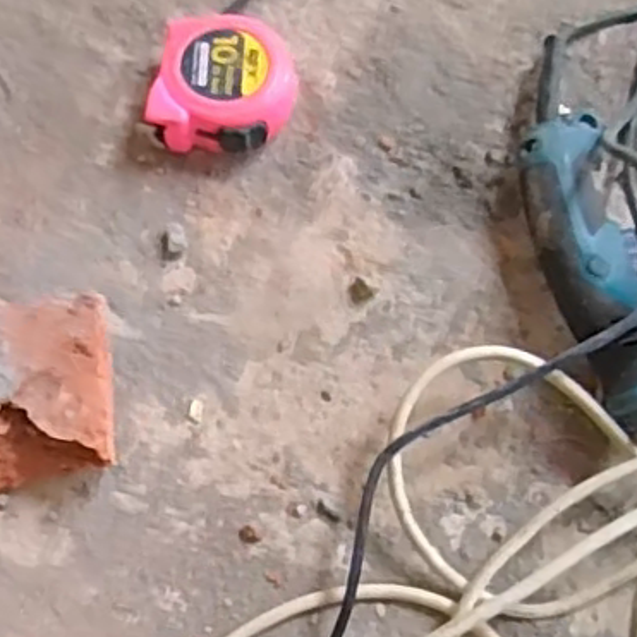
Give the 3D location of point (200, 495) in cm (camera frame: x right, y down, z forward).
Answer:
(-7.1, 10.8, 60.4)

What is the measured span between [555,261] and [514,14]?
0.20m

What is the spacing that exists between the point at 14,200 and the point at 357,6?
0.27m

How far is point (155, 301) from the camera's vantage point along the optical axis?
0.64 meters

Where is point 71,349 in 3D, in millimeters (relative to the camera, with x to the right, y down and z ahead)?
(-137, 19, 571)

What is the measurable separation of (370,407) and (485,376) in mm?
76

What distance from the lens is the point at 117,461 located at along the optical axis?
60.1 cm

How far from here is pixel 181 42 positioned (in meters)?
0.65

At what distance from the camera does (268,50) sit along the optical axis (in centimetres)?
65.5

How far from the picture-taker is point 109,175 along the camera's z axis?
26.09 inches

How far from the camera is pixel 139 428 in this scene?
61.2cm

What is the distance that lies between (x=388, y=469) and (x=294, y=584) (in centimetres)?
8.8

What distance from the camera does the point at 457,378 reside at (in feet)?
2.08

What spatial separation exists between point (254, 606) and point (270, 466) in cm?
8.6

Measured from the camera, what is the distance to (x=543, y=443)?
2.062 feet

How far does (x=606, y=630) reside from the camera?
1.924 ft

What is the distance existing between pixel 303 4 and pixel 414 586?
1.298 feet

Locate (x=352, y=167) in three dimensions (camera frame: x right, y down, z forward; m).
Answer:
(0.023, -0.096, 0.674)
